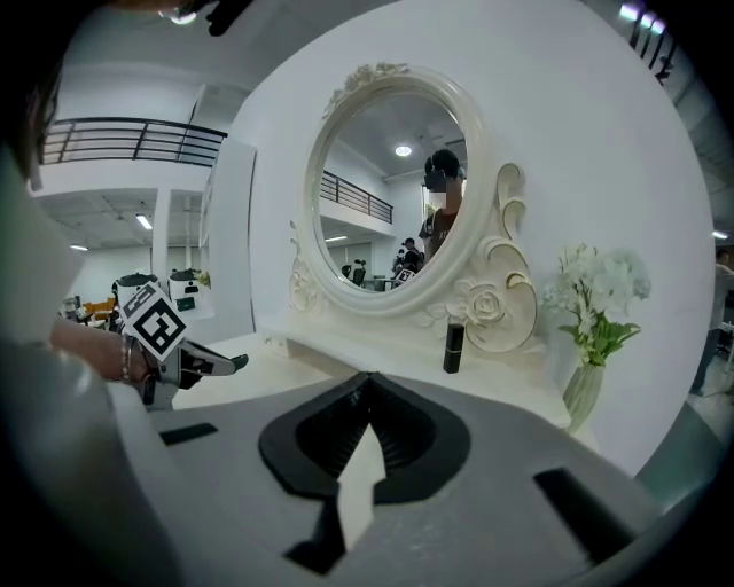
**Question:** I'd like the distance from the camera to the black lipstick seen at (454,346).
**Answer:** 22.8 cm

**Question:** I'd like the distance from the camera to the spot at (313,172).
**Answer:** 48.9 cm

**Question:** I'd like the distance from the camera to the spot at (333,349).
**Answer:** 32.3 cm

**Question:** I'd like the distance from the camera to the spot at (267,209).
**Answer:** 78.1 cm

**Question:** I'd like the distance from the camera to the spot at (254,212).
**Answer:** 91.6 cm

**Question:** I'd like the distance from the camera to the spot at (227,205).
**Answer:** 84.2 cm

